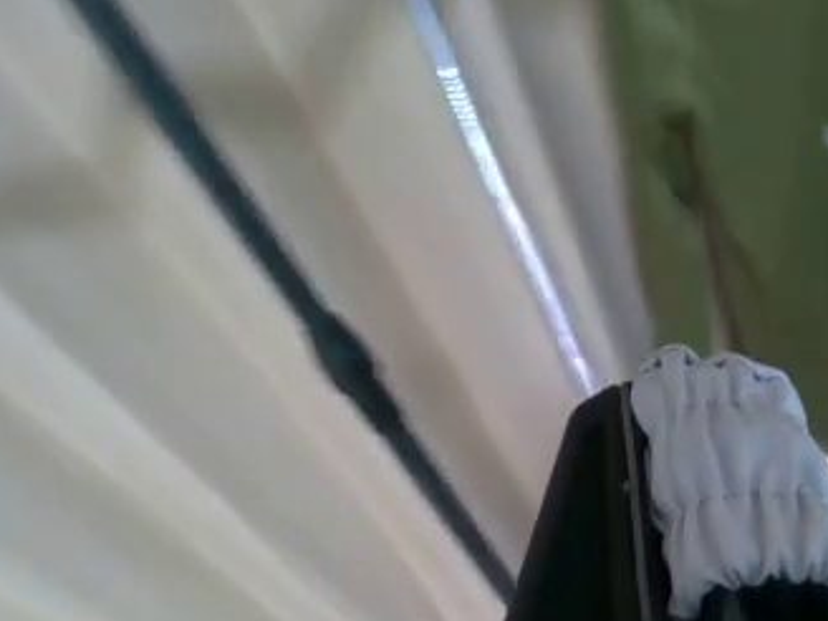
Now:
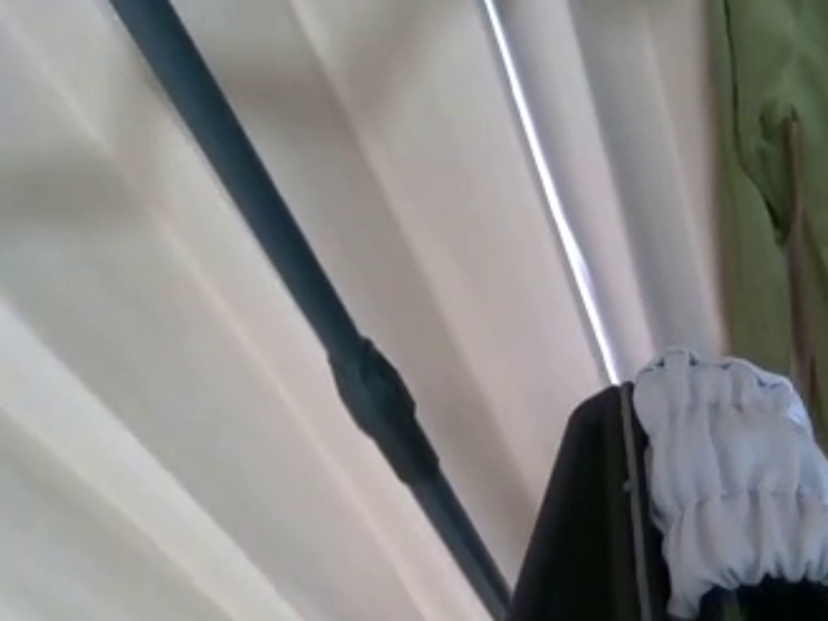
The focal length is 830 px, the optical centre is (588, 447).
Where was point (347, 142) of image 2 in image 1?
[305, 137]
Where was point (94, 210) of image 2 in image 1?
[83, 214]
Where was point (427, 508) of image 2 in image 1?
[402, 461]
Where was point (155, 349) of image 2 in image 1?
[146, 336]
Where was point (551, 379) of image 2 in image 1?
[510, 341]
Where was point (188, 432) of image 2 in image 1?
[182, 410]
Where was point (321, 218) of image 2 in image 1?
[287, 207]
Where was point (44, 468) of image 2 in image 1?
[52, 452]
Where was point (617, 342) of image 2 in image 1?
[566, 302]
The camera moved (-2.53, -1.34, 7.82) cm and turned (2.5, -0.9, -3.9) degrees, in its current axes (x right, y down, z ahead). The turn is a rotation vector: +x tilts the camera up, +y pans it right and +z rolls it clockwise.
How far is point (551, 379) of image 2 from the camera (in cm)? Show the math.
Match in image 1: (510, 341)
Lens distortion: small
Without the rotation = (510, 341) rotated by (-2.5, 0.9, 3.9) degrees = (530, 373)
Disparity in x = 530 - 551 = -21 px
Pixels from centre = 530 - 588 = -58 px
Depth = (focal length * move right - pixels from centre * move ahead) / disparity = (830 * (-2.53) - (-58) * 7.82) / (-21) = (-2099.9 - (-453.56)) / (-21) = -1646.34 / (-21) = 78.4 cm
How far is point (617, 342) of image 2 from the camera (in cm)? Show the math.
Match in image 1: (566, 302)
Lens distortion: small
Without the rotation = (566, 302) rotated by (-2.5, 0.9, 3.9) degrees = (588, 338)
Disparity in x = 588 - 617 = -29 px
Pixels from centre = 588 - 588 = 0 px
Depth = (focal length * move right - pixels from centre * move ahead) / disparity = (830 * (-2.53) - 0 * 7.82) / (-29) = (-2099.9 - 0) / (-29) = -2099.9 / (-29) = 72.4 cm
